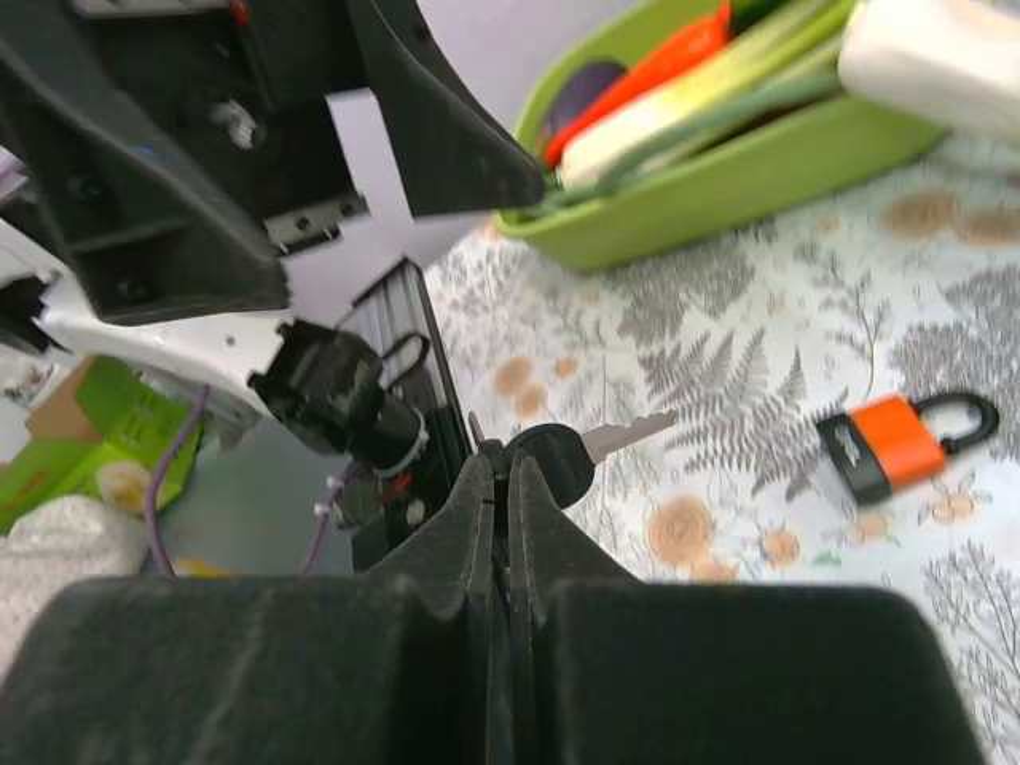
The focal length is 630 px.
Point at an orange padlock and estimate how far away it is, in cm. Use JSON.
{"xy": [880, 445], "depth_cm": 29.0}
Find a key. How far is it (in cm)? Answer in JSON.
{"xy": [568, 455], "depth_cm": 16.1}
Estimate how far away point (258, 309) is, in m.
0.15
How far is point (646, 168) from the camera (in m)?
0.42
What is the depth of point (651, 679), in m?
0.03
